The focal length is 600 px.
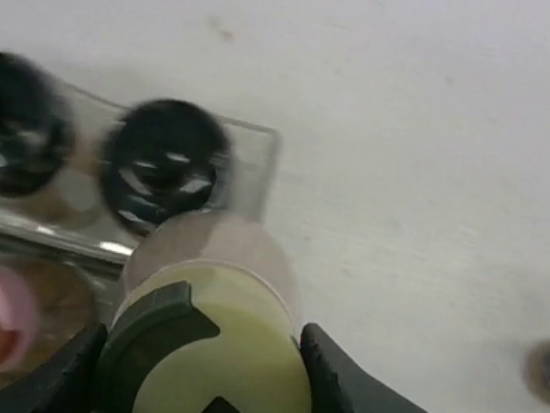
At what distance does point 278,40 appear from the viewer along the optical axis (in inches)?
14.53

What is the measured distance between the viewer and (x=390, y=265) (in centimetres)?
35.3

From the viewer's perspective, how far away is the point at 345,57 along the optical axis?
0.370 meters

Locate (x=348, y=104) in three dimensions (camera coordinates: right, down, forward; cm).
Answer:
(4.3, -5.9, 36.6)

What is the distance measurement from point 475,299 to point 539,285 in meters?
0.039

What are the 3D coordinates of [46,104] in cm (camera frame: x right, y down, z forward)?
(-9.2, -4.1, 24.1)

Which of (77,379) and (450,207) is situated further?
(450,207)

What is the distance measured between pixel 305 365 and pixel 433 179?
251mm

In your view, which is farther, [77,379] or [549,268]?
[549,268]

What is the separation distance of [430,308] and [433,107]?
119 mm

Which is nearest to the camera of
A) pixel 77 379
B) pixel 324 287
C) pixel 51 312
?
pixel 77 379

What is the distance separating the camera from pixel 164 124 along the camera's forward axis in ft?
0.751

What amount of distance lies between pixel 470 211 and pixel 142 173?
0.212m

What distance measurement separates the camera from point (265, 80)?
0.365 metres

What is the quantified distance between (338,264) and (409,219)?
4.9 cm

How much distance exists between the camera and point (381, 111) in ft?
1.202

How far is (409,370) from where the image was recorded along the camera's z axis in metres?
0.345

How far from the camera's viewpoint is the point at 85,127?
35.5 centimetres

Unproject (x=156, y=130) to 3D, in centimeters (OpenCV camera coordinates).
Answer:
(-4.5, -2.8, 22.8)

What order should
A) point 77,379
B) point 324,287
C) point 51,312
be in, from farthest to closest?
point 324,287
point 51,312
point 77,379

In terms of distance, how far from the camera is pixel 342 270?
35.1cm

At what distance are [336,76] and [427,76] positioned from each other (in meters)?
0.054
